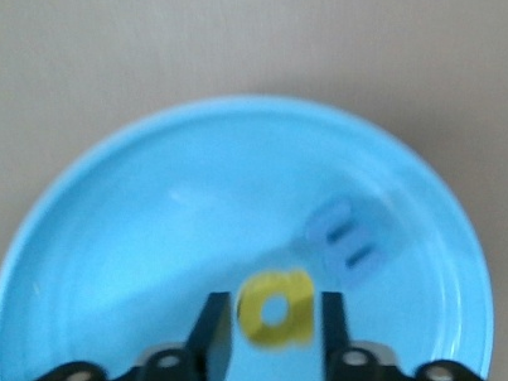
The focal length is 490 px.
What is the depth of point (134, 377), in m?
0.119
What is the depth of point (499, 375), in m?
0.235
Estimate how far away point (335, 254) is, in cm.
20.8
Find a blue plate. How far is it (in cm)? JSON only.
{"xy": [209, 193], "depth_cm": 20.1}
